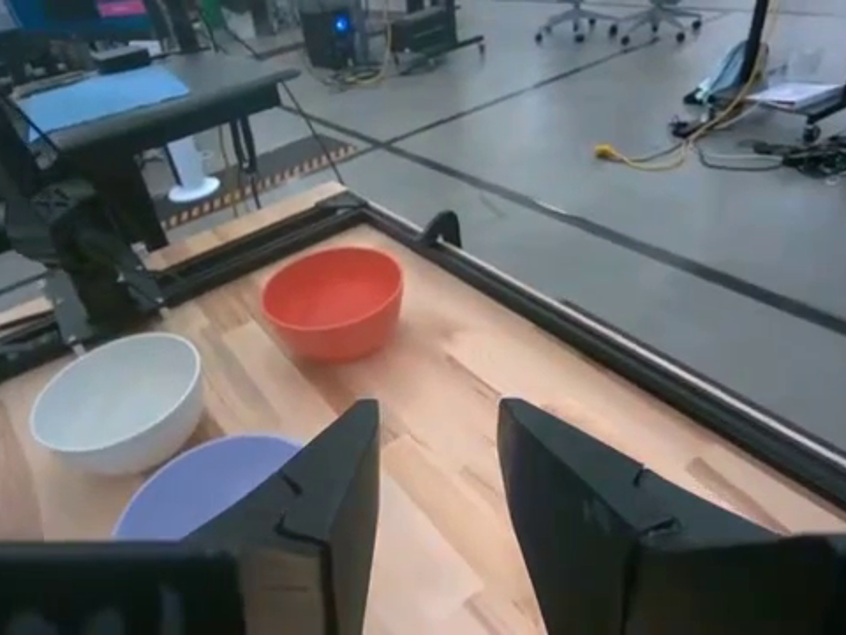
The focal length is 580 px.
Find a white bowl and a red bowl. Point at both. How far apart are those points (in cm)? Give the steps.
White bowl: at (118, 406), depth ≈ 56.4 cm
Red bowl: at (333, 293), depth ≈ 66.2 cm
Difference across the image ≈ 23.4 cm
Depth difference = 66.2 - 56.4 = 9.8 cm
Total distance = sqrt(difference across the image^2 + depth difference^2) = sqrt(23.4^2 + 9.8^2) = 25.4 cm
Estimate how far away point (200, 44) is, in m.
1.39
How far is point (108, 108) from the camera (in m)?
1.02
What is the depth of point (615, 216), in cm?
242.6
